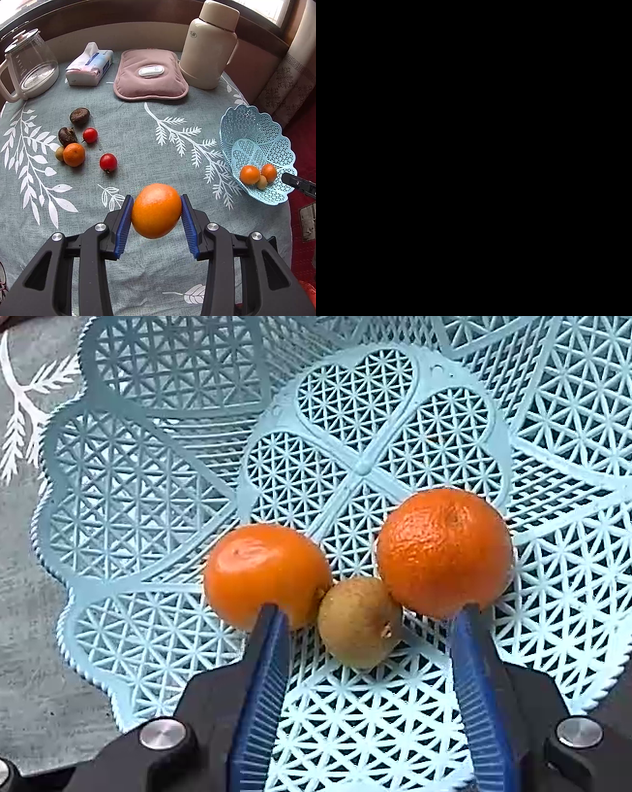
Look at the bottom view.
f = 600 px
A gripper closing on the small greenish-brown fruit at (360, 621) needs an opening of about 0.026 meters.
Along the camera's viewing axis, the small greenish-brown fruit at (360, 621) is 0.172 meters out.
